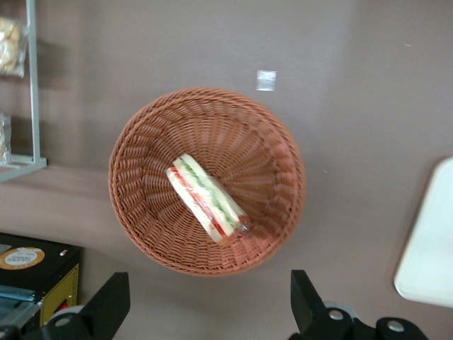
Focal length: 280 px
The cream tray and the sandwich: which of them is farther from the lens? The cream tray.
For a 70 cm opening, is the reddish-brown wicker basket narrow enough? Yes.
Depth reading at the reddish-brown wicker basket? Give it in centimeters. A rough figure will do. 45 cm.
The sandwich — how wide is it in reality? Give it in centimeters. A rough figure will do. 5 cm.
